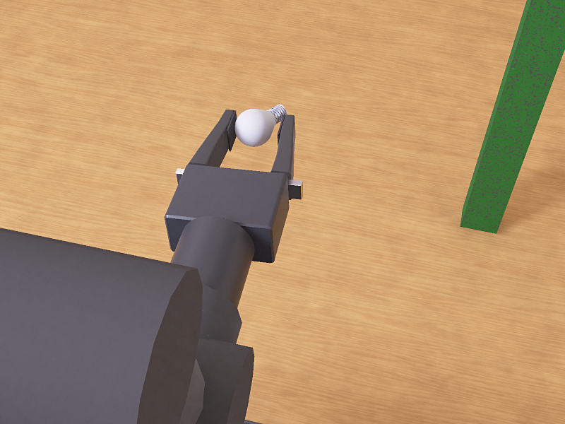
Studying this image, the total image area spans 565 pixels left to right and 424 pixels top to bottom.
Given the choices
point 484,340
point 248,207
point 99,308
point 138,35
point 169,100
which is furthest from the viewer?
point 138,35

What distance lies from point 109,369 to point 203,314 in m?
0.24

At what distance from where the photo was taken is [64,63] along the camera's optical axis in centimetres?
209.8

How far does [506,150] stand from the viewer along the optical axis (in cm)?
160.7

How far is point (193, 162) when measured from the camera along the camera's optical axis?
0.66 meters

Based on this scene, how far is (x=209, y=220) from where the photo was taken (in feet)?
1.94

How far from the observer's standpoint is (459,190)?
6.151 ft

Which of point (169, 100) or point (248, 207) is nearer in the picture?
point (248, 207)

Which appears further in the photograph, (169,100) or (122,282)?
(169,100)

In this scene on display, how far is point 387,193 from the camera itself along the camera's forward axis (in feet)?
6.11

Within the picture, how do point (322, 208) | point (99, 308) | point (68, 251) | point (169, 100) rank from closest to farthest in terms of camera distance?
point (99, 308), point (68, 251), point (322, 208), point (169, 100)

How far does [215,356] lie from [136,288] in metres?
0.20

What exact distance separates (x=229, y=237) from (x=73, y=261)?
0.27m

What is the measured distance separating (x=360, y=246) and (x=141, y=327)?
148.8cm

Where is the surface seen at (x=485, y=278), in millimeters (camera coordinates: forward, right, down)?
(1727, 414, 136)

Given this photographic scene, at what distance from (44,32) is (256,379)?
1.12m

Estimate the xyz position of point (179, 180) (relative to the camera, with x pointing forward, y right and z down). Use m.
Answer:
(0.665, -0.081, -0.025)

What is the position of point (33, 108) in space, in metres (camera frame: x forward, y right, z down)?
(1.996, -0.586, -0.244)

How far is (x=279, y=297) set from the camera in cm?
168.3

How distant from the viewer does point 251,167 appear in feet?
6.23

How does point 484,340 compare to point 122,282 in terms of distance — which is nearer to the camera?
point 122,282

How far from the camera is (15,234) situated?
0.33 m

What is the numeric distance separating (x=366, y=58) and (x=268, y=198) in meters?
1.59
